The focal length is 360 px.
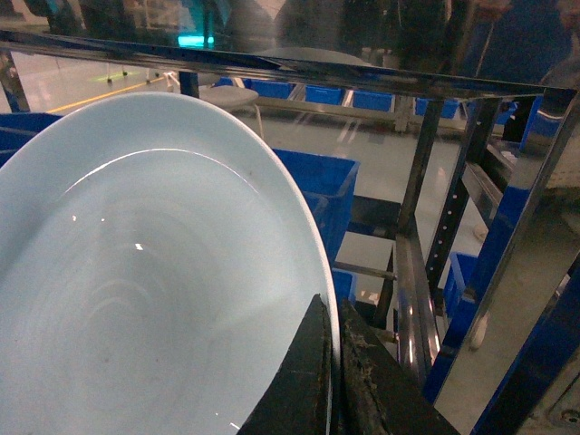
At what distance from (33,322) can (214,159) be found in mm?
98

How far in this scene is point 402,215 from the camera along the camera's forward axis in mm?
1010

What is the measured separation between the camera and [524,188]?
0.640 feet

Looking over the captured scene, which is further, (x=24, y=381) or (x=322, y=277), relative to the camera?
(x=24, y=381)

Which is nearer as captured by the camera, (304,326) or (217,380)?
(304,326)

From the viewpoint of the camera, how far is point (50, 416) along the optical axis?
12.9 cm

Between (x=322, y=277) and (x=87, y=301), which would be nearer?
(x=322, y=277)

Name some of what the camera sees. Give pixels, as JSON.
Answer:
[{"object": "blue tray", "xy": [333, 201]}]

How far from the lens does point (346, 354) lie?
7.9 cm

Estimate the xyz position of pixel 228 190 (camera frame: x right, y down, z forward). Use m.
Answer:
(-0.023, -0.012, 0.127)

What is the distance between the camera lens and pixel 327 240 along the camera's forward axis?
2.176ft

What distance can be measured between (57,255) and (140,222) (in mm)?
39

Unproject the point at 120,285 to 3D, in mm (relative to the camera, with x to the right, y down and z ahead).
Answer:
(-67, 24, 140)

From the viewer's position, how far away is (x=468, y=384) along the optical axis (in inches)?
10.43

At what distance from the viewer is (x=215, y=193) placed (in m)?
0.129

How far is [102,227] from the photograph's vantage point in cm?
14.7

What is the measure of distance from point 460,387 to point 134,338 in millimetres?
243

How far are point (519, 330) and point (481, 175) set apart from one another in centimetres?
63.1
